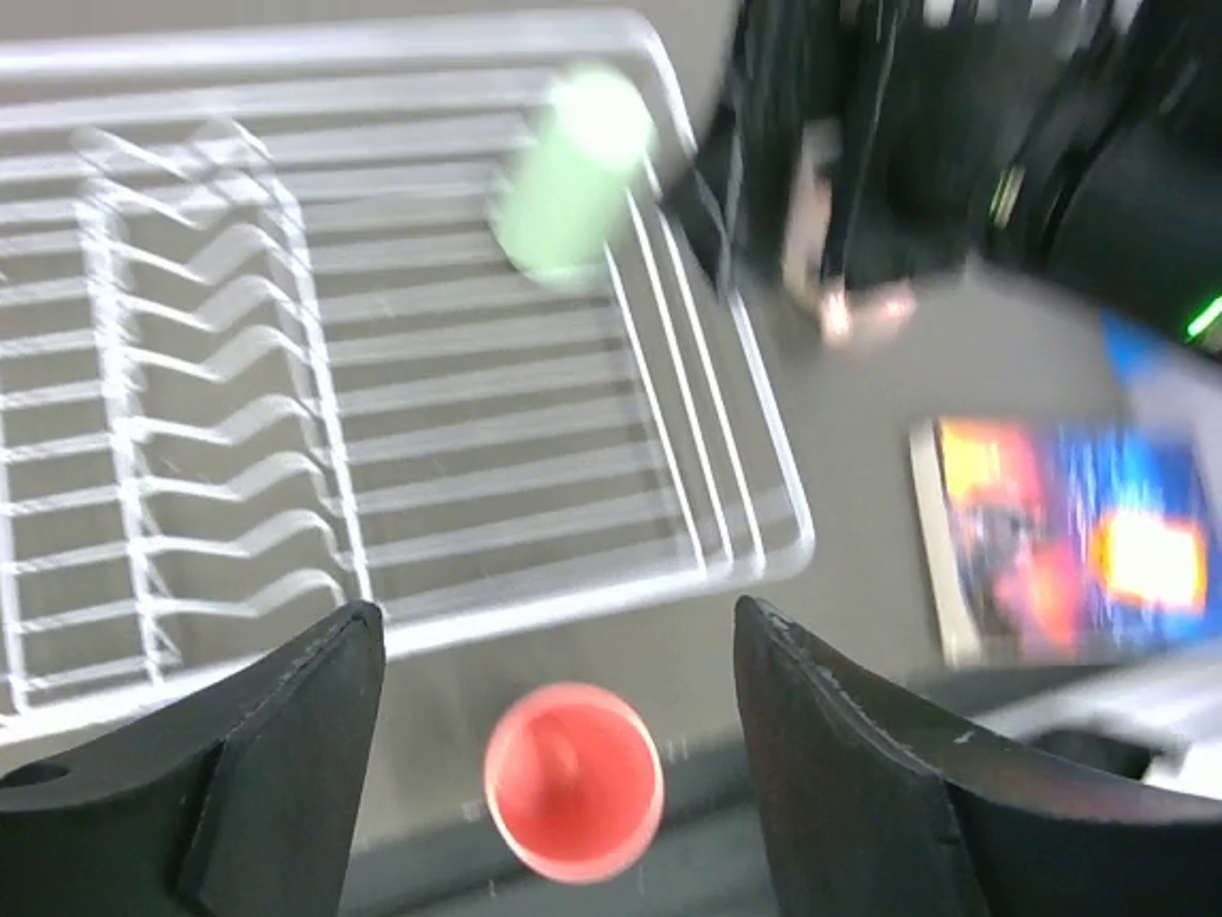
(1) In the real world, how wide is the mint-green cup (mm)? No need to be exact.
Solution: Approximately 63 millimeters.
(2) Compute the real length of the mint-green cup. (Unit: mm) No need to be exact.
Solution: Approximately 121 millimeters.
(3) Report the depth value at the mint-green cup. (Unit: mm) No need to be exact.
Solution: Approximately 453 millimeters.
